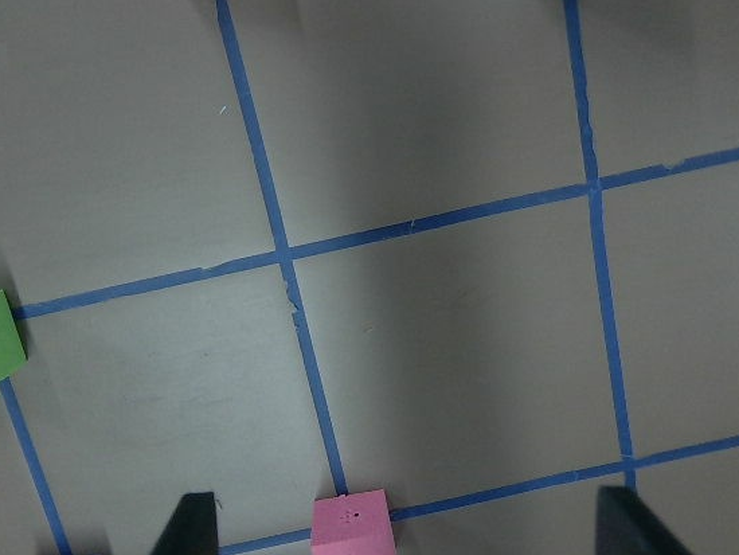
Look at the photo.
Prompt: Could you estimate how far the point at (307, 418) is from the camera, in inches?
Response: 19.8 inches.

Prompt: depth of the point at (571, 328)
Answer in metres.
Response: 0.498 metres.

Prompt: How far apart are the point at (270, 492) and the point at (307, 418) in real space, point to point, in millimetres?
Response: 73 millimetres.

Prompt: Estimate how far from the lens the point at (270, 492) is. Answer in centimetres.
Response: 51.7 centimetres.

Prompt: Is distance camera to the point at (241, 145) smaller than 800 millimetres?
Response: Yes.

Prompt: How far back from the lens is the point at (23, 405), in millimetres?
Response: 489 millimetres.

